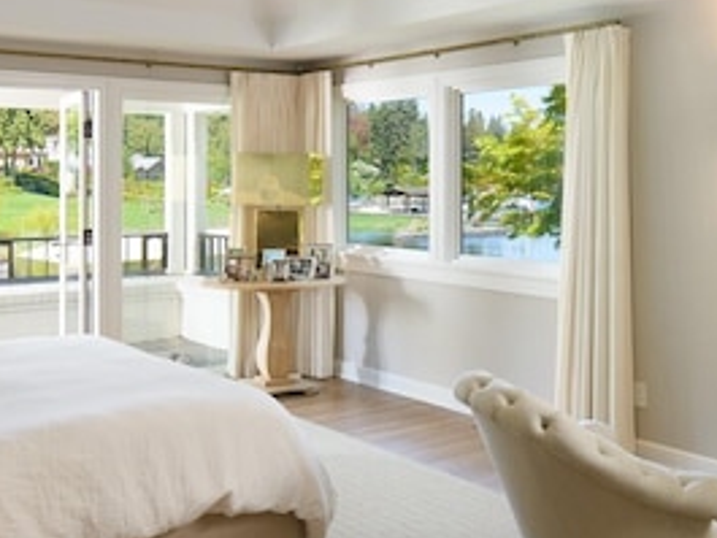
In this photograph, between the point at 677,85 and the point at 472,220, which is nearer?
the point at 677,85

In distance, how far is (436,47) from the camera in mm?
6903

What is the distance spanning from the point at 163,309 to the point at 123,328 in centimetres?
42

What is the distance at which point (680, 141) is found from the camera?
5213 millimetres

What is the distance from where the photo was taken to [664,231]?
17.4 ft

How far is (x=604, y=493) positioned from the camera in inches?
123

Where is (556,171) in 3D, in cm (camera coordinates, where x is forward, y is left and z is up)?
(625, -118, 58)

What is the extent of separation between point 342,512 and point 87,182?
361 centimetres

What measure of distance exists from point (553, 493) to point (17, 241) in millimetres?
4976

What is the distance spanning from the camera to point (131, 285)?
766 cm

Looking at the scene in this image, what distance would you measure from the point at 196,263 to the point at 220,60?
4.88 feet

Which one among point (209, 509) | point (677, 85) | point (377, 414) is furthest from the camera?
point (377, 414)

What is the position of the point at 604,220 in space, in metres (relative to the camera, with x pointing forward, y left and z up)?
(5.49, -1.31, 0.26)

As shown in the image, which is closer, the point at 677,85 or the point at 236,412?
the point at 236,412

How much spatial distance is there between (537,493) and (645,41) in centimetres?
298

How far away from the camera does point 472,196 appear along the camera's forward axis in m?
6.96

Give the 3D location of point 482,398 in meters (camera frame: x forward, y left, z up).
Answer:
(3.29, -0.40, -0.41)

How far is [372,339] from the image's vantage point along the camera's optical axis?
788 centimetres

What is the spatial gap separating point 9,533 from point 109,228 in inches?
177

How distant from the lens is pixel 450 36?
21.7 ft

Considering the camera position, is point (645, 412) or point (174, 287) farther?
point (174, 287)

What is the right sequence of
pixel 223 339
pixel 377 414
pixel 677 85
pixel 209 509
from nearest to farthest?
pixel 209 509 → pixel 677 85 → pixel 377 414 → pixel 223 339

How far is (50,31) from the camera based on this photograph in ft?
21.8
